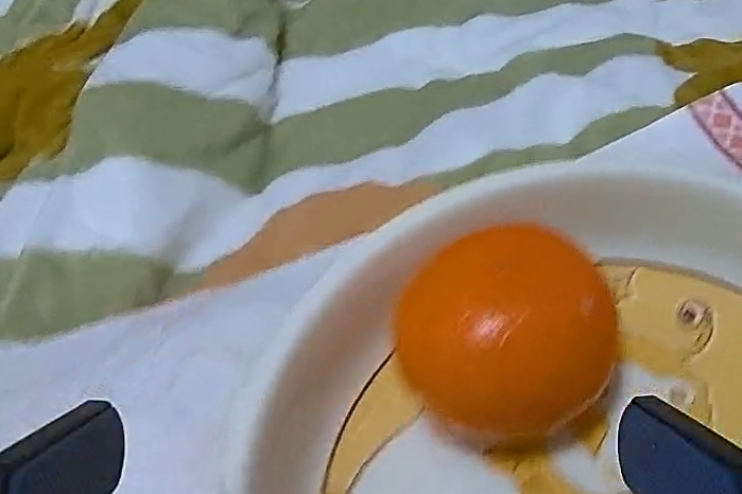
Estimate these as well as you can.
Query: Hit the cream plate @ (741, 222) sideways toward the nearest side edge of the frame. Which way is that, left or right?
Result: right
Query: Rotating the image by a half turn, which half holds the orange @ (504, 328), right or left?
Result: left
